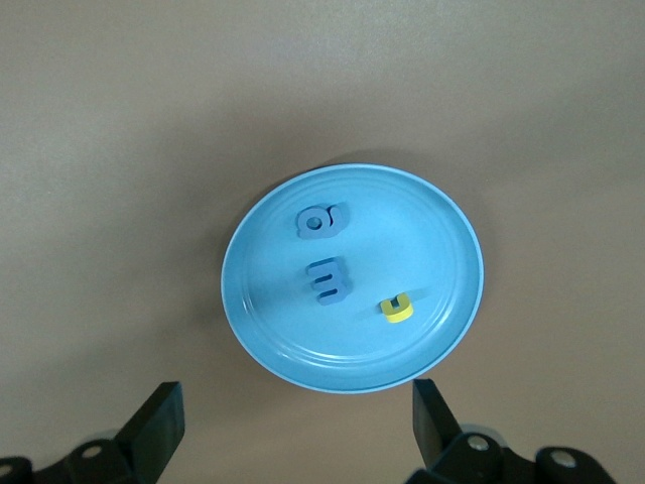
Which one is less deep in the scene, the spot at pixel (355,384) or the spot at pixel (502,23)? The spot at pixel (502,23).
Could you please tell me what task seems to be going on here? Picking up or placing small pieces
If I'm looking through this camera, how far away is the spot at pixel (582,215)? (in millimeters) ~300 millimeters.
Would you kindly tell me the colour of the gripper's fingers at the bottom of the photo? The gripper's fingers are black.
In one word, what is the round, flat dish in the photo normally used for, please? Eating
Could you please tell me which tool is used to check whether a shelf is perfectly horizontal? A spirit level
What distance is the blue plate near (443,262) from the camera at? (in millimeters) ~308 millimeters.
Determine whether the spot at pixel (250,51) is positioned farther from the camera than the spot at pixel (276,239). No.
